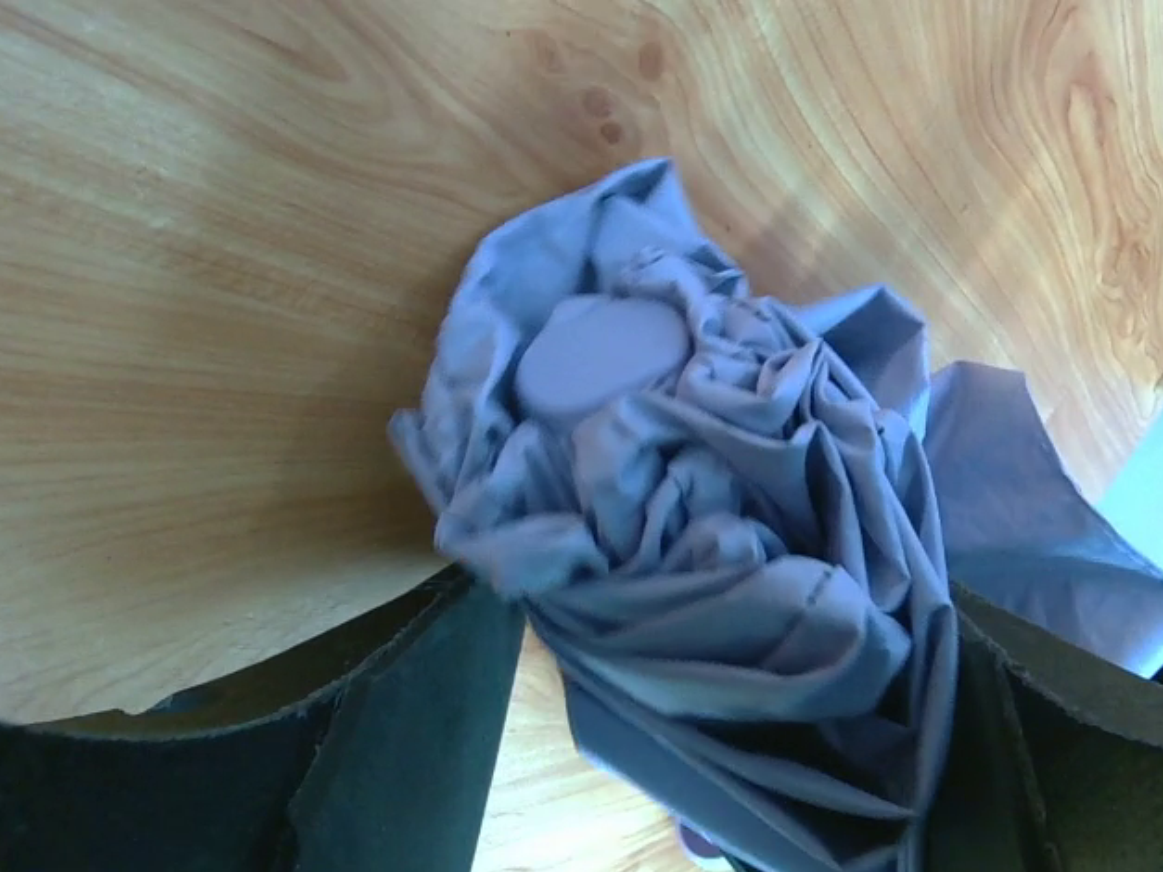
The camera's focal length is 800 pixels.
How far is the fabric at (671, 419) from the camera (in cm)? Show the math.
Actual size ≈ 8.8 cm
Endpoints: (499, 229), (951, 728)
Apparent size = √((951 - 499)² + (728 - 229)²) = 673 px
Distance = focal length · actual size / apparent size = 800 · 8.8 / 673 = 10.5 cm
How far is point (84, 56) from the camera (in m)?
0.071
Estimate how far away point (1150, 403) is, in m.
0.613
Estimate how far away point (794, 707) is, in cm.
9.8
